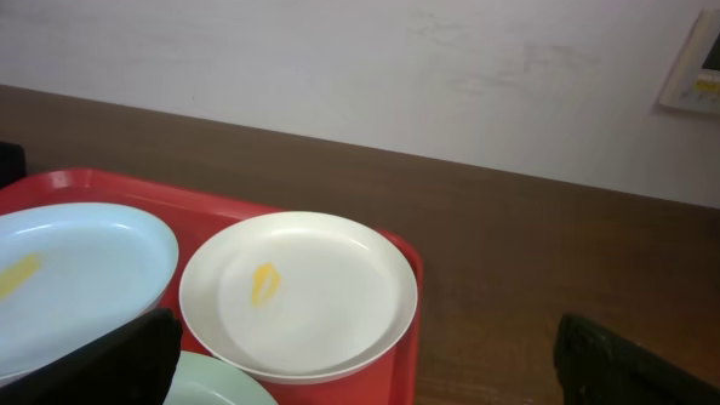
Aiming the tool tip at the white plate seen at <302, 334> without moving forward requires 48 mm to the left and 154 mm down.
The remaining forward travel before the fingers are even with the red tray seen at <196, 212> is 291 mm.
The lateral offset of the pale green plate seen at <211, 382> from the gripper fingertips is 96 mm to the left.
The tool-frame vertical offset from the gripper line to the pale green plate seen at <211, 382> comes out to 142 mm down.
The remaining forward travel before the fingers are even with the pale green plate seen at <211, 382> is 98 mm.
The arm's lateral step to align the jaws with the red tray seen at <196, 212> is 179 mm to the left.
